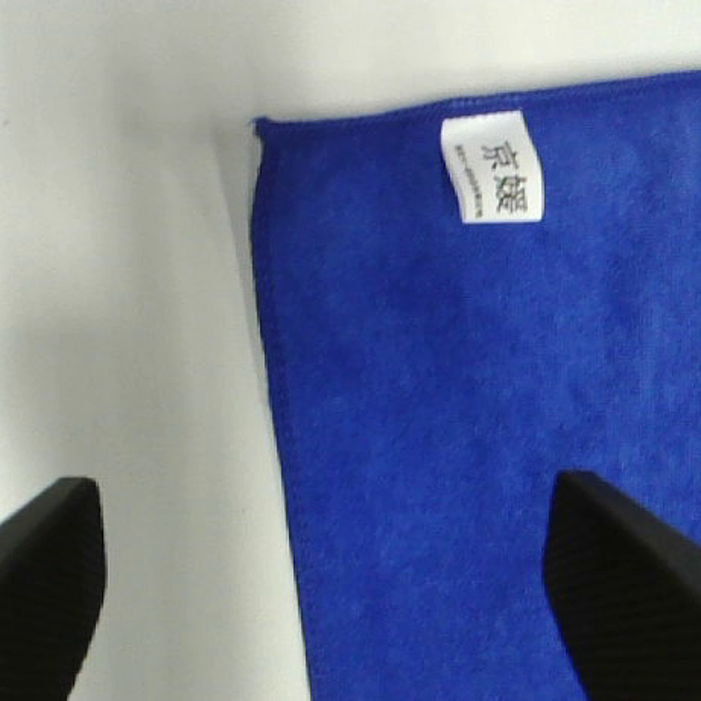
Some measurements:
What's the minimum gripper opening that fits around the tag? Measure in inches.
1.1in
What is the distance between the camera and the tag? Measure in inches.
8.4in
